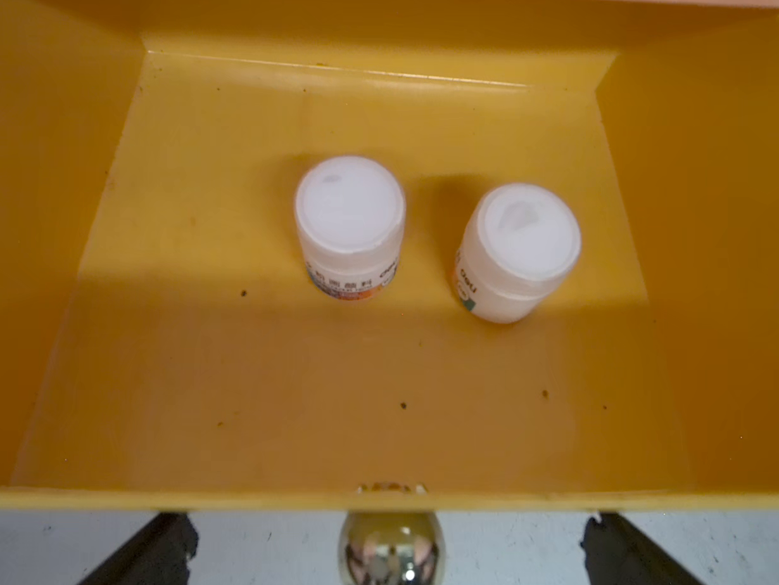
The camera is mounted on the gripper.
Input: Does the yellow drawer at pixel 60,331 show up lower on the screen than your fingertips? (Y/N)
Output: N
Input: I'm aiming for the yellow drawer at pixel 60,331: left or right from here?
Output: Left
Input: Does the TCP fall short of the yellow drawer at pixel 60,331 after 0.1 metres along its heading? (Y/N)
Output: N
